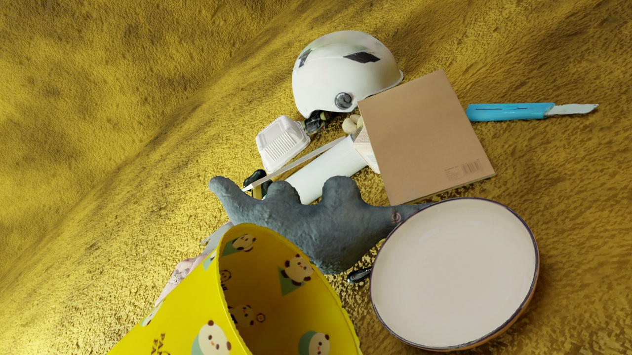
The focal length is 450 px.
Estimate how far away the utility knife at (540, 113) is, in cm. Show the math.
Edges: (465, 113), (597, 106)
Real size across the view ~ 19.5 cm
Apparent size = sqrt((597 - 465)**2 + (113 - 106)**2) = 132 px
Distance = focal length * real size / apparent size = 450 * 19.5 / 132 = 66.5 cm
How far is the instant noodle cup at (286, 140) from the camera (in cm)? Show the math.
Edges: (260, 157), (301, 124)
Real size across the view ~ 13.2 cm
Apparent size = sqrt((301 - 260)**2 + (157 - 124)**2) = 53 px
Distance = focal length * real size / apparent size = 450 * 13.2 / 53 = 112.1 cm
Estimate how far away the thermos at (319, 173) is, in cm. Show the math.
Edges: (297, 191), (357, 151)
Real size across the view ~ 13.8 cm
Apparent size = sqrt((357 - 297)**2 + (191 - 151)**2) = 72 px
Distance = focal length * real size / apparent size = 450 * 13.8 / 72 = 86.2 cm
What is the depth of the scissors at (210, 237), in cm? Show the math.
Edges: (252, 193), (204, 243)
Real size across the view ~ 15.7 cm
Apparent size = sqrt((252 - 204)**2 + (243 - 193)**2) = 69 px
Distance = focal length * real size / apparent size = 450 * 15.7 / 69 = 102.4 cm
